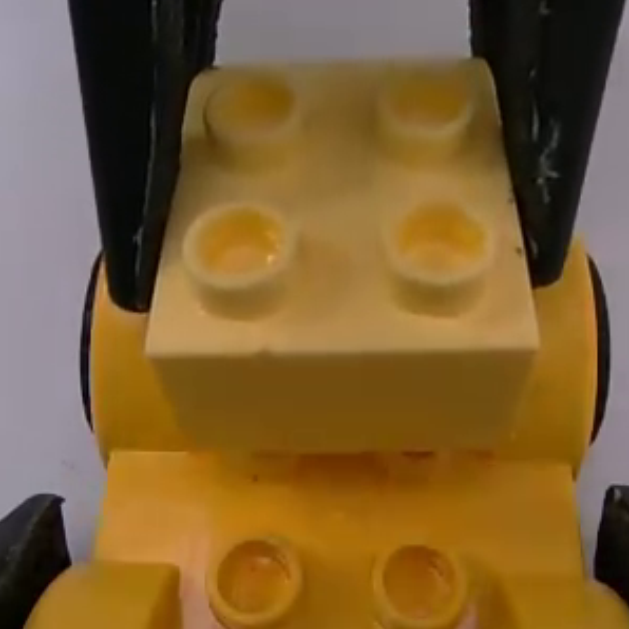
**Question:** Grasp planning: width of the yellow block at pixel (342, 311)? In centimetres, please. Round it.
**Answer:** About 3 centimetres

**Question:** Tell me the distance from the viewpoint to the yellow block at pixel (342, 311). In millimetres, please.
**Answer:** About 71 millimetres

